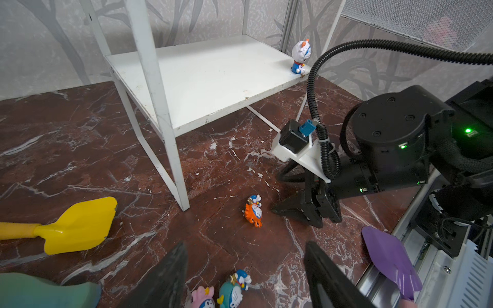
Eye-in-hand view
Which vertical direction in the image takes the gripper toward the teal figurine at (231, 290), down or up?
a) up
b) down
b
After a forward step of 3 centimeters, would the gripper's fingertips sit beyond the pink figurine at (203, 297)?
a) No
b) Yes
a
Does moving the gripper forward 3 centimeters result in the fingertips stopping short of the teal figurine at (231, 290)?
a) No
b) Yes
b
